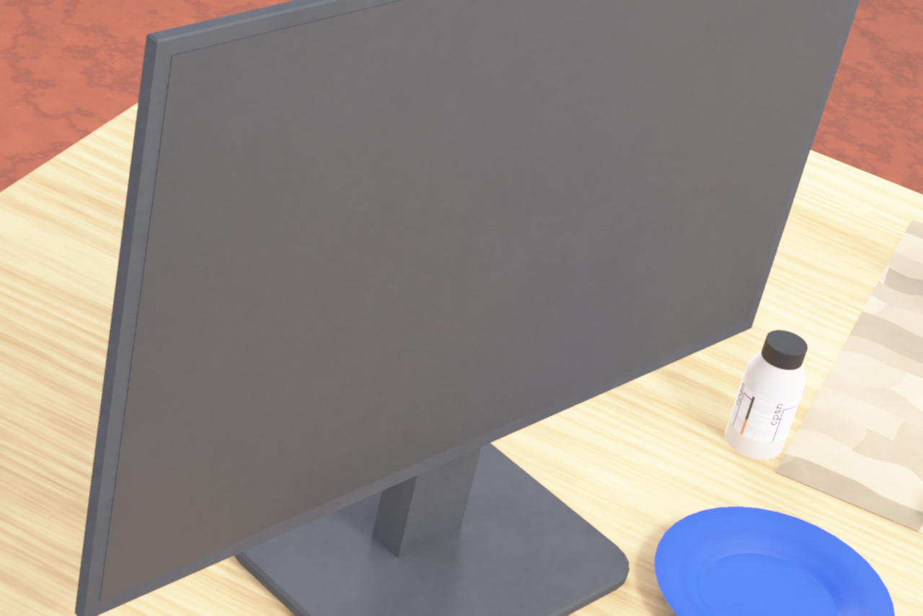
| pixel (443,594) distance to camera (metres) | 1.32 |
| depth reading for the monitor at (425,280) (metres) | 1.17 |
| deeper object, the bottle at (768,397) vs pixel (440,306) | bottle at (768,397) |
